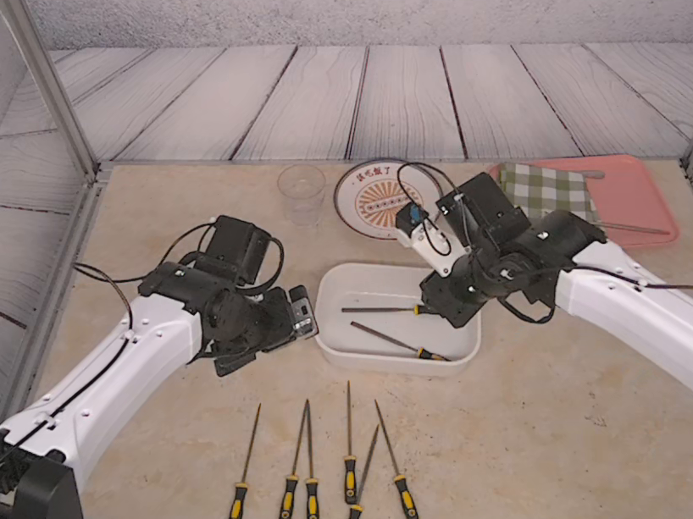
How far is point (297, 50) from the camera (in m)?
1.090
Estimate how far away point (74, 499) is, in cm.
42.8
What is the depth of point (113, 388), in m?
0.492
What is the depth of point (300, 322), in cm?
77.0
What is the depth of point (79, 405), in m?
0.473
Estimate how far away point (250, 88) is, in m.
1.141
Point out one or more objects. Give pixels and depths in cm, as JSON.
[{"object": "clear plastic cup", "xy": [301, 188], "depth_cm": 114.9}, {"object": "leftmost yellow-black file", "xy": [237, 513], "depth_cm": 82.2}]
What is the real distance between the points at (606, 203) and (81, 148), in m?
0.985
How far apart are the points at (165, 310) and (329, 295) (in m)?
0.447
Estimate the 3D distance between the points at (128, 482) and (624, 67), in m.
1.022
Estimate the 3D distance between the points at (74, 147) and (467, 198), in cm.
86.5
